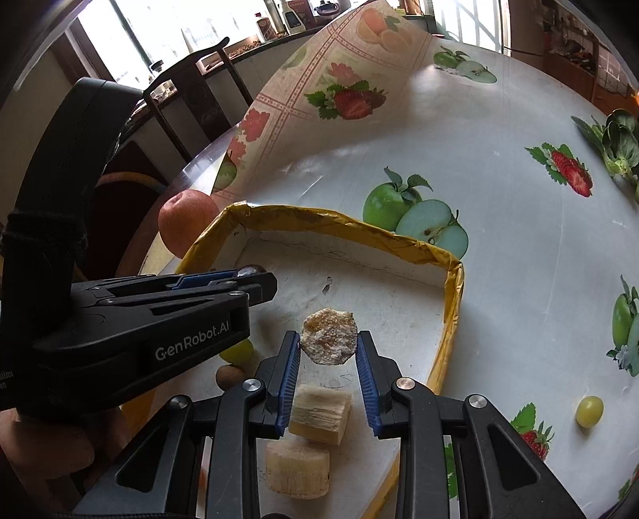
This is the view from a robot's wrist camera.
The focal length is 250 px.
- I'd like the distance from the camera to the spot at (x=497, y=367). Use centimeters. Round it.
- Approx. 13 centimeters.
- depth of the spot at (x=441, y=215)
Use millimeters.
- Approx. 174 millimeters.
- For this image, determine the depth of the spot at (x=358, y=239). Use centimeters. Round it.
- Approx. 17 centimeters.
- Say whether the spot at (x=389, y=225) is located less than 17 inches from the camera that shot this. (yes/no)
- Yes.
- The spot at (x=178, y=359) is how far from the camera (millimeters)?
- Approx. 60 millimeters.
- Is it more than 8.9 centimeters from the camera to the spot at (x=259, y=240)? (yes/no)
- Yes.
